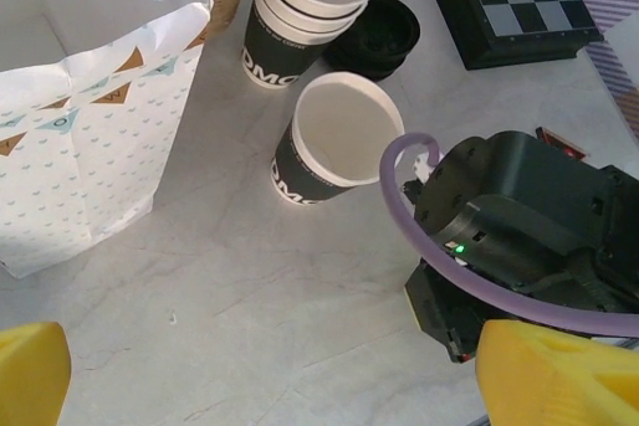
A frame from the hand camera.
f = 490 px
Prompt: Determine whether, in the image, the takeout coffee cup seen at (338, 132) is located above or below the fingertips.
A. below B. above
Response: B

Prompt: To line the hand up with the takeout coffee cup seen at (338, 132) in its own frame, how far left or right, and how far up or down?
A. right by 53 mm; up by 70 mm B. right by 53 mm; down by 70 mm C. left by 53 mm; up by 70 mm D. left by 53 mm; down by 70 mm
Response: B

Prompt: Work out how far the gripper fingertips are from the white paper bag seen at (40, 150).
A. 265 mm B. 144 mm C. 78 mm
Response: B

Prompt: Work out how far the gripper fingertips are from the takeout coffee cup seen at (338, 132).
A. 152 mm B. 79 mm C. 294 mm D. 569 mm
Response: C

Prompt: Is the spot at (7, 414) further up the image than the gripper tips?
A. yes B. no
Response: B

